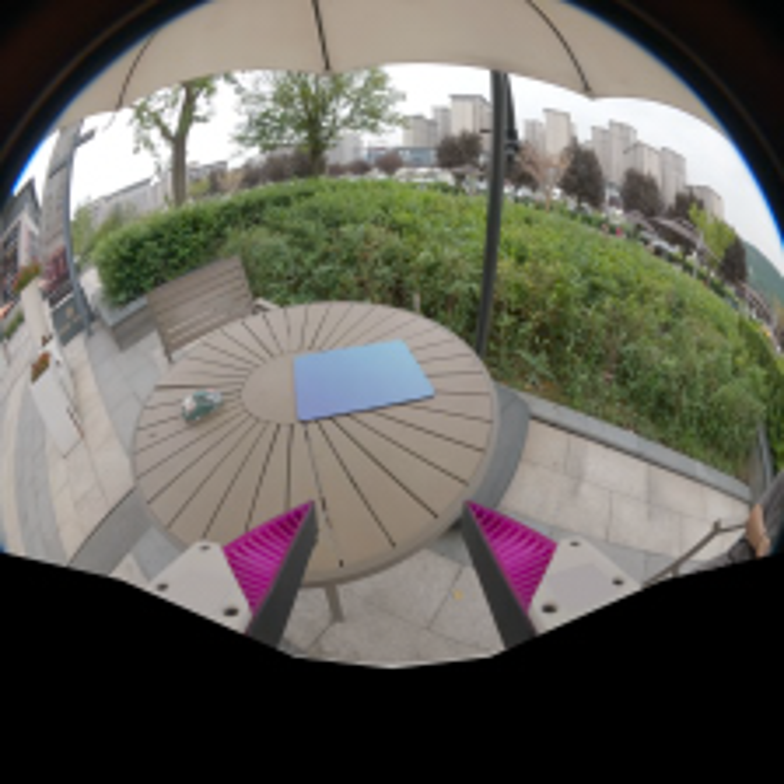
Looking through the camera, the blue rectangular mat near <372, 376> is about 25 inches away.
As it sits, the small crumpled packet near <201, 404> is 1 inch tall.
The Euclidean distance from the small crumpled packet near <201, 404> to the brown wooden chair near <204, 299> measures 33 inches.
